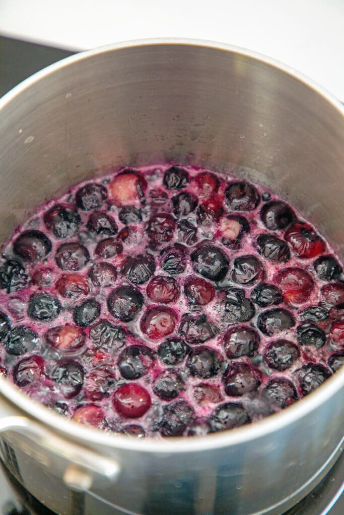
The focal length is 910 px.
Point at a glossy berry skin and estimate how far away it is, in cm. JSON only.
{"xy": [304, 241], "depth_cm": 36.6}
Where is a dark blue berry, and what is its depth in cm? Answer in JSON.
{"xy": [125, 303], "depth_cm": 34.8}
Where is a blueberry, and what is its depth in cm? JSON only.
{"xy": [228, 416], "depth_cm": 31.3}
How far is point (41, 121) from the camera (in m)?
0.342
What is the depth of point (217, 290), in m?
0.357
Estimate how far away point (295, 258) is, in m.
0.366
